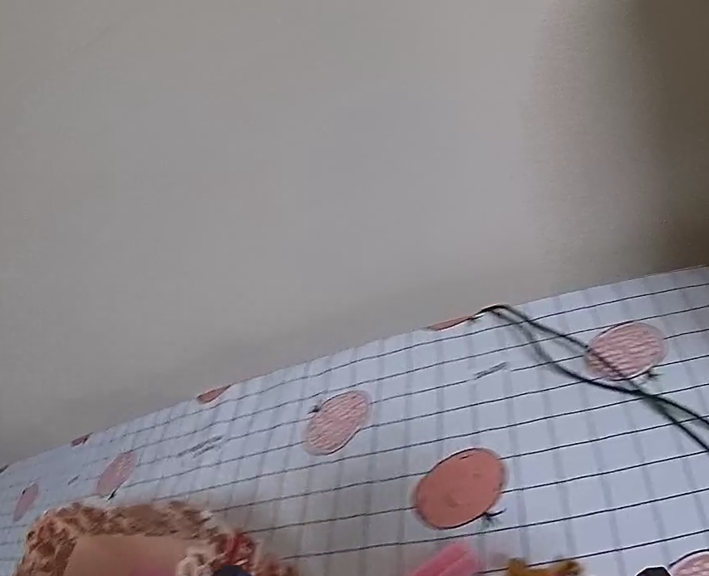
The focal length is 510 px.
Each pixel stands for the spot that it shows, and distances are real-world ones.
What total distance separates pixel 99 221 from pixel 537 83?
458 mm

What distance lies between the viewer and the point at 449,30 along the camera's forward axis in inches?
14.84

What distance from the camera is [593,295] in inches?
17.12

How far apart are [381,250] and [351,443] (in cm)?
18.9

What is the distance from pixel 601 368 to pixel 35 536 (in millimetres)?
494

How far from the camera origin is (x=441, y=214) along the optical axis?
46.9 centimetres

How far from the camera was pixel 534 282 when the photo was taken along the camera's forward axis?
19.17 inches

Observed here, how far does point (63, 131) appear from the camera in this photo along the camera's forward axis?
0.469 meters

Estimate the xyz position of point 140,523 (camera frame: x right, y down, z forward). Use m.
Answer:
(-0.162, 0.156, 0.318)

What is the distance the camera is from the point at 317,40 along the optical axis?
0.398m

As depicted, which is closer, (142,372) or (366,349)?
(366,349)

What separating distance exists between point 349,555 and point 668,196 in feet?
1.370

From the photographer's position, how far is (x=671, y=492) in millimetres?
256

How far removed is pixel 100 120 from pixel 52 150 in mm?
77

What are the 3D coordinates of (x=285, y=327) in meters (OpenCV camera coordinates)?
(-0.077, 0.042, 0.568)

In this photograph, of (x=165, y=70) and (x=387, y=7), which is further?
(x=165, y=70)

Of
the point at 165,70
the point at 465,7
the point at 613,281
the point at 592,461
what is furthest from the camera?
the point at 613,281

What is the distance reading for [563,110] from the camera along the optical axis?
0.395 meters

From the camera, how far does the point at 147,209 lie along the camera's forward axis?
0.511 meters

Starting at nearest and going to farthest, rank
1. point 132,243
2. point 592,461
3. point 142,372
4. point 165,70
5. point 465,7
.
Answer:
point 592,461
point 465,7
point 165,70
point 132,243
point 142,372

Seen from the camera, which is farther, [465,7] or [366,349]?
[366,349]

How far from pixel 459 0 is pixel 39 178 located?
463mm

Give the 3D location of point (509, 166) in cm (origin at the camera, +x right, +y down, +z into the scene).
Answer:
(13.1, -11.3, 43.2)
